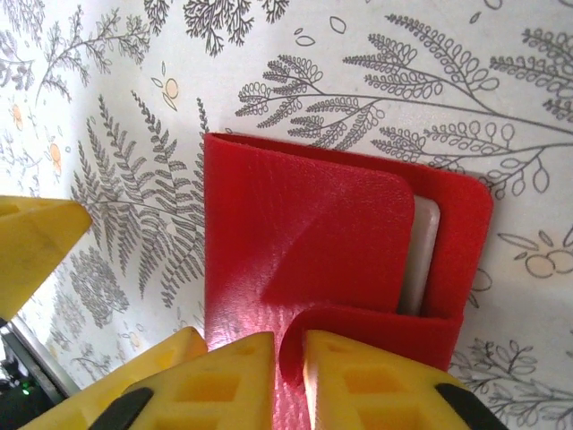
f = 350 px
### Say whether the card holder at [304, 242] is located less than 5 inches from the camera that shot this. (yes/no)
Yes.

### Say whether pixel [260, 76] is located less than 7 inches from the camera that shot this. (yes/no)
Yes.

### Say whether pixel [393, 363] is located less than 6.3 inches from the camera that shot this. (yes/no)
Yes.

### Say whether pixel [14, 179] is located less than 25 inches from the camera that shot this. (yes/no)
Yes.

### Say whether pixel [234, 386] is located less than 1 inch from the camera that shot this. (yes/no)
No.

### Say whether pixel [241, 81] is located less than 6 inches from the camera that shot this. (yes/no)
Yes.

### What distance is pixel [333, 286] from the camera at?
4 inches.

### Where along the depth axis is pixel [79, 313], counting from the camera?
10 inches.

